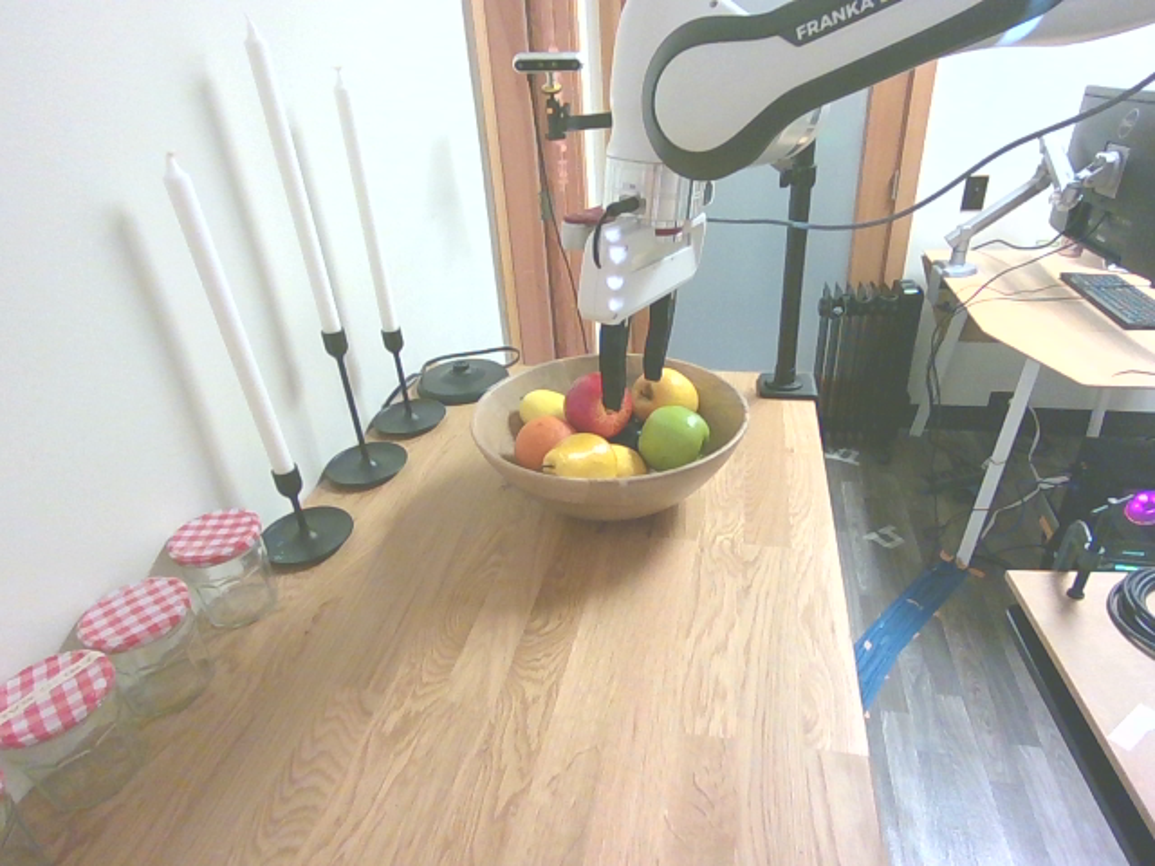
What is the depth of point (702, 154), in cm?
47.4
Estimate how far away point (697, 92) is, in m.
0.46
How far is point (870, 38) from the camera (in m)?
0.41
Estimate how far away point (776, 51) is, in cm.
43.6
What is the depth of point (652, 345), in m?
0.74
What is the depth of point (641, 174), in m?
0.59
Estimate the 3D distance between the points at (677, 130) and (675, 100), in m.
0.02
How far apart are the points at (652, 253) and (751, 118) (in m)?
0.19
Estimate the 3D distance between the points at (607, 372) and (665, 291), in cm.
9.6
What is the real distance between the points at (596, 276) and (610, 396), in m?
0.13
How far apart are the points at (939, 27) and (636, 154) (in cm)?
24.1
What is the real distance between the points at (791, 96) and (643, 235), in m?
0.18
